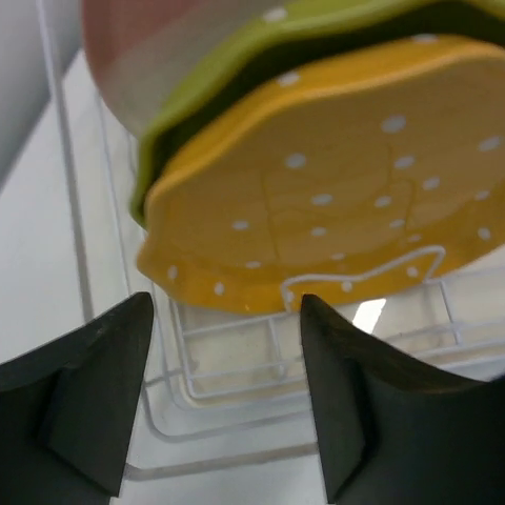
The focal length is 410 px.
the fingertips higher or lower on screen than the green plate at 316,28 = lower
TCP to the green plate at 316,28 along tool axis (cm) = 3
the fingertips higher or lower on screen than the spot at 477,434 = higher
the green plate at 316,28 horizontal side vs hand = right
